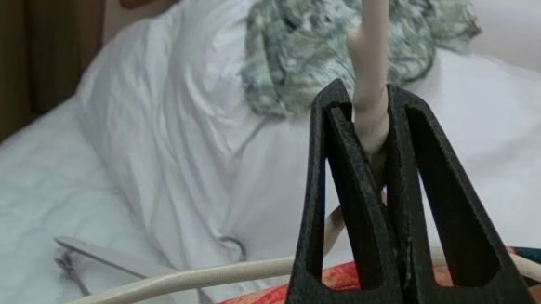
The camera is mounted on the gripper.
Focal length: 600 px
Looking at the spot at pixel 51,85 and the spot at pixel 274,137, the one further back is the spot at pixel 51,85.
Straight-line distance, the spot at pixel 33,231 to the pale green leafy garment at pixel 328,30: 61.7 centimeters.
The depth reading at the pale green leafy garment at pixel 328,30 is 96.7 centimeters.
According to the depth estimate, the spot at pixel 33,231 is 109.4 centimeters from the camera.
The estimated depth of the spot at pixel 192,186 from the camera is 102.7 centimeters.
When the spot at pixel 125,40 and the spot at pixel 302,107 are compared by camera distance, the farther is the spot at pixel 125,40.
